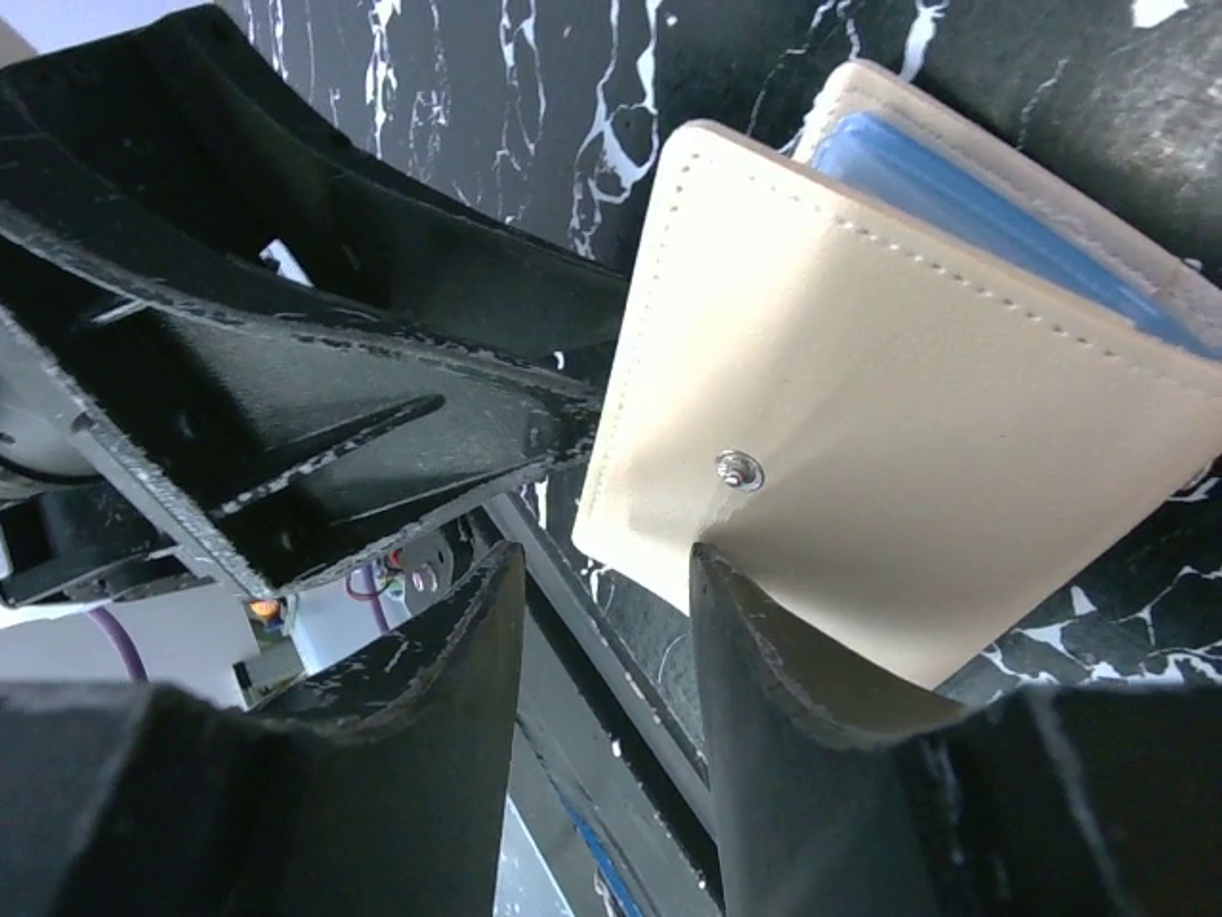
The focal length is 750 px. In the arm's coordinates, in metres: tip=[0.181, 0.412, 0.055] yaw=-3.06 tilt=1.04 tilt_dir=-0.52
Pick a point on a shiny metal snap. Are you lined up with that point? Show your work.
Shiny metal snap: pixel (739, 472)
Going straight down, the gripper lands at: (631, 556)
Offset right in the image: about 0.026 m
Offset up in the image: about 0.025 m
Image right, in the arm's axes = (cos(yaw), sin(yaw)) = (cos(-3.06), sin(-3.06)) = (-0.997, -0.082)
Image up, in the arm's axes = (-sin(yaw), cos(yaw)) = (0.082, -0.997)
Move = offset right * image right + offset up * image up = 0.026 * (-0.997, -0.082) + 0.025 * (0.082, -0.997) = (-0.024, -0.027) m
Target = tip + move = (0.181, 0.412) + (-0.024, -0.027) = (0.157, 0.385) m
Length of the move = sqrt((-0.024)^2 + (-0.027)^2) = 0.036 m
Lined up (within 0.02 m)? 0.036 >= 0.02, so no
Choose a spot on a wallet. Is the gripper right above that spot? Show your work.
Wallet: pixel (909, 377)
Going straight down, the gripper lands at: (631, 556)
Offset right in the image: about 0.053 m
Offset up in the image: about 0.047 m
Image right, in the arm's axes = (cos(yaw), sin(yaw)) = (cos(-3.06), sin(-3.06)) = (-0.997, -0.082)
Image up, in the arm's axes = (-sin(yaw), cos(yaw)) = (0.082, -0.997)
Move = offset right * image right + offset up * image up = 0.053 * (-0.997, -0.082) + 0.047 * (0.082, -0.997) = (-0.049, -0.051) m
Target = tip + move = (0.181, 0.412) + (-0.049, -0.051) = (0.132, 0.361) m
Length of the move = sqrt((-0.049)^2 + (-0.051)^2) = 0.071 m
Lined up (within 0.02 m)? 0.071 >= 0.02, so no
